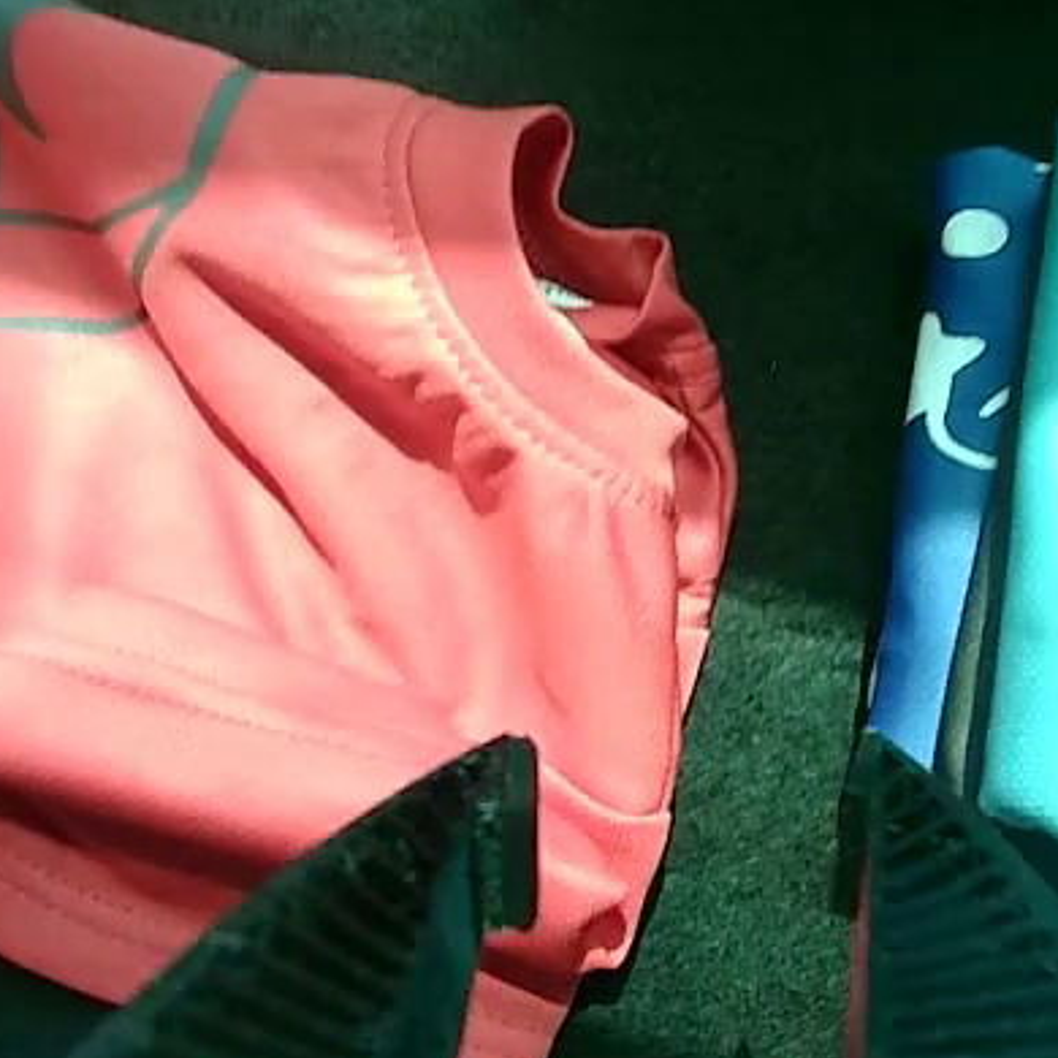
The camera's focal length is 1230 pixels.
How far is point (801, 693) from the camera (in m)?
0.25
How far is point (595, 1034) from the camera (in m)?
0.24
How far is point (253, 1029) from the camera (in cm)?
9.0
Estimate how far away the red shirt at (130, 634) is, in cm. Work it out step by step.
Physical size ≈ 17.0 cm
Endpoints: (42, 973), (278, 73)
Size in pixels = √((278 − 42)² + (973 − 73)²) = 930 px
Depth = focal length × physical size / size in pixels = 1230 × 17.0 / 930 = 22.5 cm
